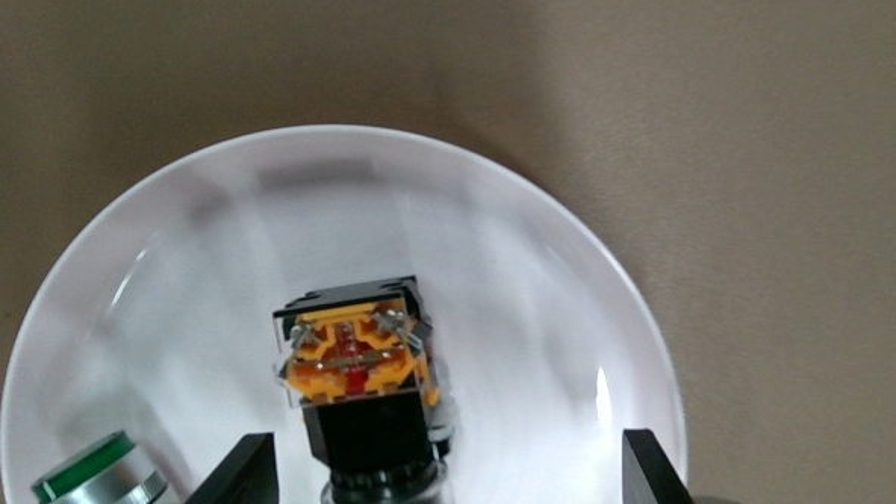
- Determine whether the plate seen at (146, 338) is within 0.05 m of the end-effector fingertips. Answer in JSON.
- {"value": false}
